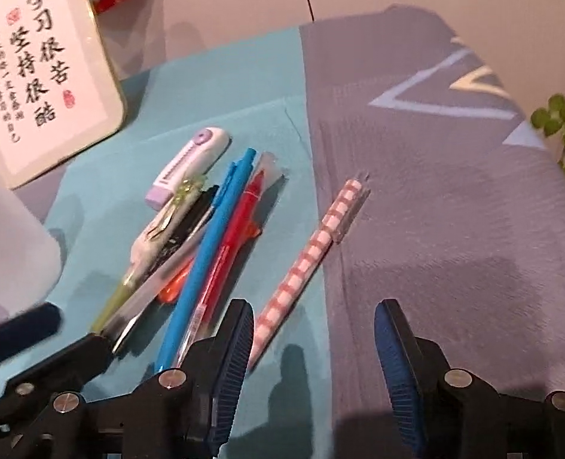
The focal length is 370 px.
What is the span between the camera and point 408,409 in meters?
0.072

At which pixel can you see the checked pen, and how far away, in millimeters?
[303,266], 179 millimeters

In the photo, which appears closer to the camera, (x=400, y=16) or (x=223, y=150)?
(x=223, y=150)

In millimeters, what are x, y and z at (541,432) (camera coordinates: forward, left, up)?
(54, -53, -44)

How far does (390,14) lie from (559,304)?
38.1 centimetres

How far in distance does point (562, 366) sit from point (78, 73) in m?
0.447

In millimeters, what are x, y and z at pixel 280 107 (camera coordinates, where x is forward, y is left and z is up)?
(288, 2, 99)

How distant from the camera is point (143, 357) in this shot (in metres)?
0.180

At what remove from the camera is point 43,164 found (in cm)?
34.6

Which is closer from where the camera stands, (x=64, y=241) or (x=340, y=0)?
(x=64, y=241)

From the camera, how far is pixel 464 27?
513mm

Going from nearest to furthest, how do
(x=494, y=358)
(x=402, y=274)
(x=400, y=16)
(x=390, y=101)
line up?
1. (x=494, y=358)
2. (x=402, y=274)
3. (x=390, y=101)
4. (x=400, y=16)

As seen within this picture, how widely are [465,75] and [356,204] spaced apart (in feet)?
0.525

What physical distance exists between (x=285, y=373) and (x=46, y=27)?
15.80 inches

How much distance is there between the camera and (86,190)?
30.0 centimetres

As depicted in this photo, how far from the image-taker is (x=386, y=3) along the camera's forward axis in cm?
50.9

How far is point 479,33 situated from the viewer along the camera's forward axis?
517mm

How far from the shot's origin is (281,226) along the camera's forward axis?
0.210 metres
